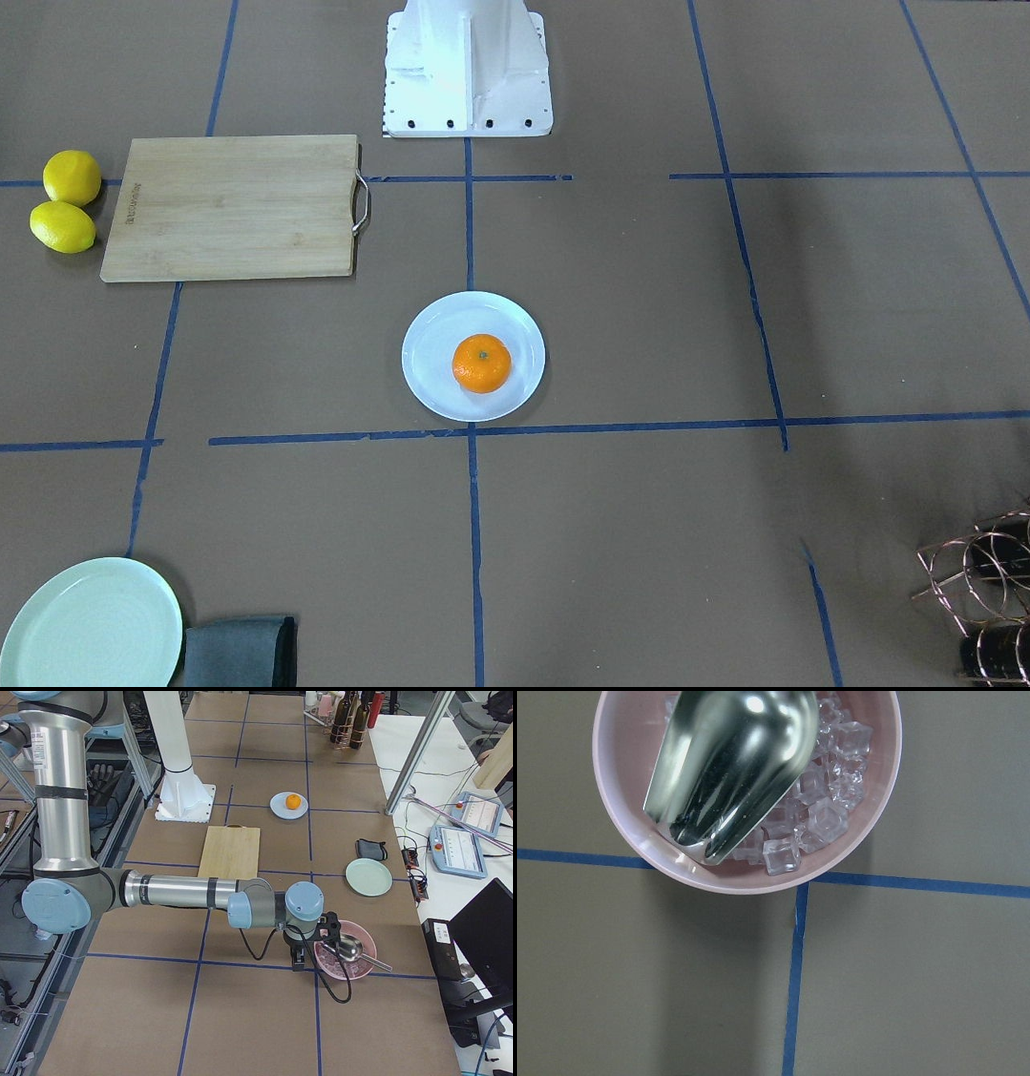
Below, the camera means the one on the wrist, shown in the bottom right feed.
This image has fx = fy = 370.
### Between the surface at 791,943 and the surface at 652,785, what's closest to the camera?
the surface at 652,785

### Between the surface at 613,716 and the surface at 521,1015, what's closest to the camera?
the surface at 613,716

### Between the pink bowl seen at 870,803 and the surface at 674,978, what's closest to the camera?
the pink bowl seen at 870,803

### depth from camera for the surface at 707,859
10.8 in

### How distant is the pink bowl seen at 870,803 from the surface at 652,785?
6.1 in

